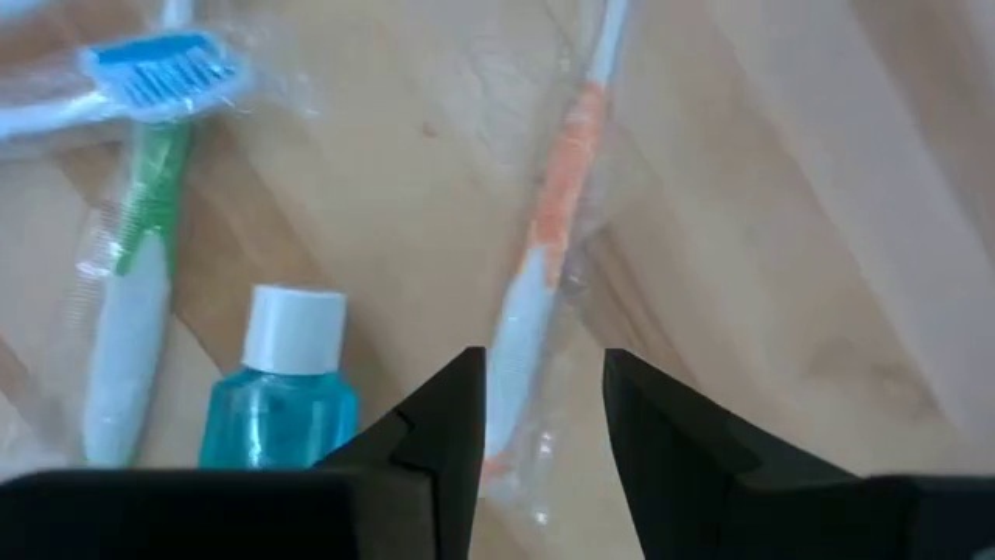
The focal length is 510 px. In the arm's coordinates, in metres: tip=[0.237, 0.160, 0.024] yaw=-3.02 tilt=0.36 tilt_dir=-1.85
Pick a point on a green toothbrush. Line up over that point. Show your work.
Green toothbrush: at (134, 296)
Where the gripper would land: (516, 342)
Gap right in the image ≈ -0.097 m
Gap up in the image ≈ 0.014 m
Image right, in the arm's axes = (cos(yaw), sin(yaw)) = (cos(-3.02), sin(-3.02)) = (-0.993, -0.121)
Image up, in the arm's axes = (-sin(yaw), cos(yaw)) = (0.121, -0.993)
Move = gap right × image right + gap up × image up = -0.097 × (-0.993, -0.121) + 0.014 × (0.121, -0.993) = (0.098, -0.002) m
New position = tip + move = (0.237, 0.160) + (0.098, -0.002) = (0.335, 0.158) m
Length of the move = √(0.098² + (-0.002)²) = 0.098 m
Lined up to begin with (within 0.02 m)? 0.098 ≥ 0.02, so no
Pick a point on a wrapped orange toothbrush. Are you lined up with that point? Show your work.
Wrapped orange toothbrush: at (543, 266)
Where the gripper would land: (516, 342)
Gap right in the image ≈ 0.008 m
Gap up in the image ≈ 0.022 m
Image right, in the arm's axes = (cos(yaw), sin(yaw)) = (cos(-3.02), sin(-3.02)) = (-0.993, -0.121)
Image up, in the arm's axes = (-sin(yaw), cos(yaw)) = (0.121, -0.993)
Move = gap right × image right + gap up × image up = 0.008 × (-0.993, -0.121) + 0.022 × (0.121, -0.993) = (-0.005, -0.023) m
New position = tip + move = (0.237, 0.160) + (-0.005, -0.023) = (0.232, 0.137) m
Length of the move = √((-0.005)² + (-0.023)²) = 0.024 m
Lined up (within 0.02 m)? 0.024 ≥ 0.02, so no
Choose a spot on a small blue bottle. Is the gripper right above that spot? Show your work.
Small blue bottle: at (280, 413)
Where the gripper would land: (516, 342)
Gap right in the image ≈ -0.060 m
Gap up in the image ≈ -0.013 m
Image right, in the arm's axes = (cos(yaw), sin(yaw)) = (cos(-3.02), sin(-3.02)) = (-0.993, -0.121)
Image up, in the arm's axes = (-sin(yaw), cos(yaw)) = (0.121, -0.993)
Move = gap right × image right + gap up × image up = -0.060 × (-0.993, -0.121) + (-0.013) × (0.121, -0.993) = (0.058, 0.020) m
New position = tip + move = (0.237, 0.160) + (0.058, 0.020) = (0.295, 0.180) m
Length of the move = √(0.058² + 0.020²) = 0.061 m
Lined up (within 0.02 m)? 0.061 ≥ 0.02, so no
